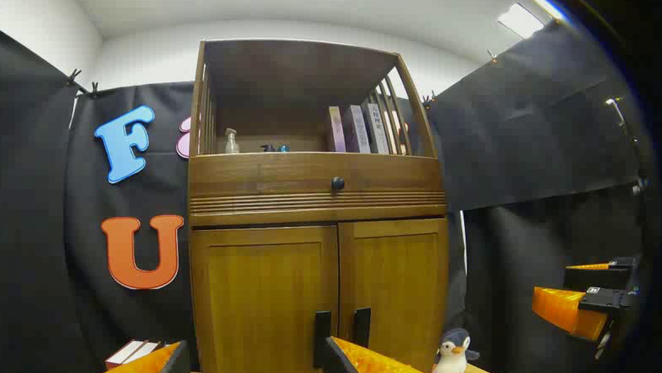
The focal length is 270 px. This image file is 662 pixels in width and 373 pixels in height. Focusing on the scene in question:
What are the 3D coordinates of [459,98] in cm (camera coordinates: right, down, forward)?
(72.3, -55.0, 127.5)

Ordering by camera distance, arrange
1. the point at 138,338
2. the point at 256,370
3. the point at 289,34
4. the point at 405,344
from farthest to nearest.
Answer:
the point at 289,34 → the point at 138,338 → the point at 405,344 → the point at 256,370

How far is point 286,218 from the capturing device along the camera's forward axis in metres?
0.48

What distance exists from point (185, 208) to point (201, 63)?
0.58m

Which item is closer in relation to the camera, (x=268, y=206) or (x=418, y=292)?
(x=268, y=206)

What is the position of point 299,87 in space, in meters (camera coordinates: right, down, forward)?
(-0.085, -0.383, 0.860)

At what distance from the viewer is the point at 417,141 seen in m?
1.37

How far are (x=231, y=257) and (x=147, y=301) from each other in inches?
24.18

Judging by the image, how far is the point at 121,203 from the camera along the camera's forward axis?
75.8cm

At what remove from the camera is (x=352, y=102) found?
0.98 m

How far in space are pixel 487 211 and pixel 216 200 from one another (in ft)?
4.04

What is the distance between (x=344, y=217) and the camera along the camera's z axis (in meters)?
0.52

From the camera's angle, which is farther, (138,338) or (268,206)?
(138,338)

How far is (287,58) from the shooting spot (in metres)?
0.70

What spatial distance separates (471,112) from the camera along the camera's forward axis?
1.21 meters

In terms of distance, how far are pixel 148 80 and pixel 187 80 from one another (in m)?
0.22

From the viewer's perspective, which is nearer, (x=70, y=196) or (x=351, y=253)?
(x=351, y=253)

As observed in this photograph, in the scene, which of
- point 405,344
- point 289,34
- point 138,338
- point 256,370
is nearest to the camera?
point 256,370

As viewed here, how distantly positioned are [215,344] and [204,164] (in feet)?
1.31

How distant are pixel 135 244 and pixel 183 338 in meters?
0.44

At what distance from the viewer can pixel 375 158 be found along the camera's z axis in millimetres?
582

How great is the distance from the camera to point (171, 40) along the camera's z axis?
1245 mm

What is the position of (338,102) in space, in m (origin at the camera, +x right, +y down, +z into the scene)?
(0.043, -0.357, 0.976)
